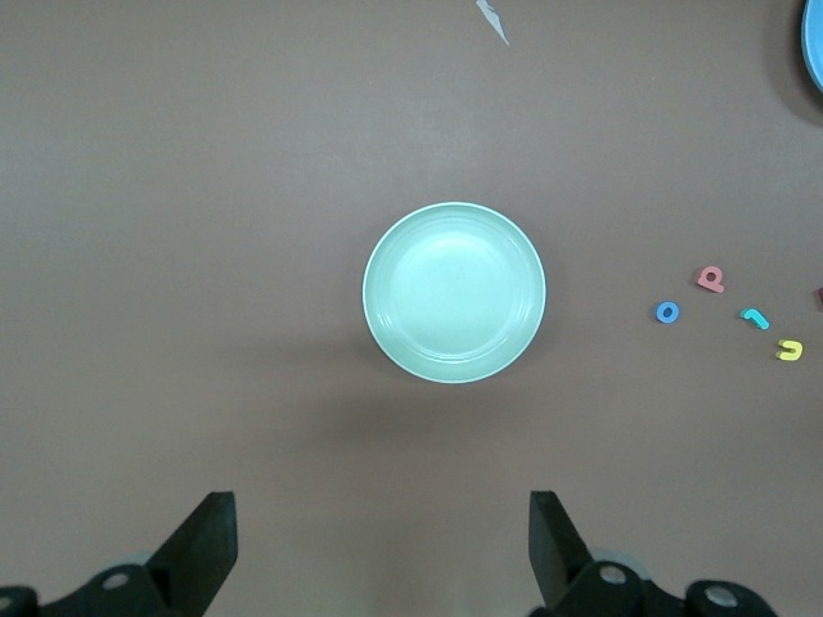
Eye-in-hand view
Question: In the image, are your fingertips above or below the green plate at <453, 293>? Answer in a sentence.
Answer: The fingertips appear below the green plate at <453, 293> in the image.

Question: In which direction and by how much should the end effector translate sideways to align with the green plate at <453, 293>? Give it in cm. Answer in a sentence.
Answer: The horizontal offset in the image from the tool tip to the green plate at <453, 293> is 5.2 cm right.

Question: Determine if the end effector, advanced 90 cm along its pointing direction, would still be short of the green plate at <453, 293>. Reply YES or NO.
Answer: NO

